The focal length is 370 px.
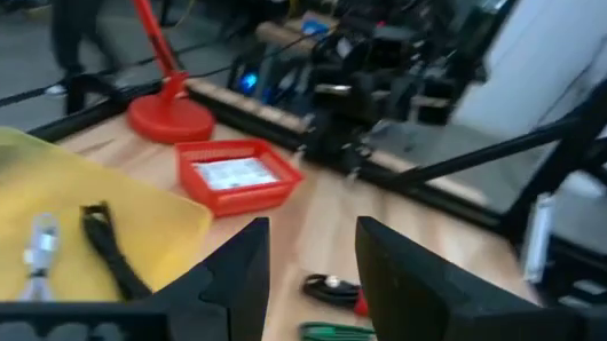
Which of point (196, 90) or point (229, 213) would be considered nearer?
point (229, 213)

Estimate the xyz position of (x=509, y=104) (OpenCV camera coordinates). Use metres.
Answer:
(2.028, -0.652, 3.763)

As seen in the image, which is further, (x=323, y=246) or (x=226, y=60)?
(x=226, y=60)

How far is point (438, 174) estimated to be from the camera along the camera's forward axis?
69.5cm

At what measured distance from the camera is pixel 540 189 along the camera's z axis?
0.670m

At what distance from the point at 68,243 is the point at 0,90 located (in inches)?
85.47

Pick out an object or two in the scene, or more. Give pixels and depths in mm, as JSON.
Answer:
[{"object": "white card packet", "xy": [233, 174], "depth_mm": 508}]

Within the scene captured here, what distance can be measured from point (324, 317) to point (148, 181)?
28.5 cm

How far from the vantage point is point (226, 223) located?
469 millimetres

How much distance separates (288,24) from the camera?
2080mm

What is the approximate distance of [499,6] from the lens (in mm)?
3440

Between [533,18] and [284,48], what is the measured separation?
9.157 ft

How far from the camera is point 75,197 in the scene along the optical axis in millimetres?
387

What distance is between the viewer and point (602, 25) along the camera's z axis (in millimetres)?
3343

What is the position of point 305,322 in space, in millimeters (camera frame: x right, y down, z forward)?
(1, 155, 380)

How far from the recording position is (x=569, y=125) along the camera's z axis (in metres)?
0.621

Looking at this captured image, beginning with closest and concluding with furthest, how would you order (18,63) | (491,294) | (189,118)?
(491,294)
(189,118)
(18,63)

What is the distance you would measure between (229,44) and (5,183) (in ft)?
11.077
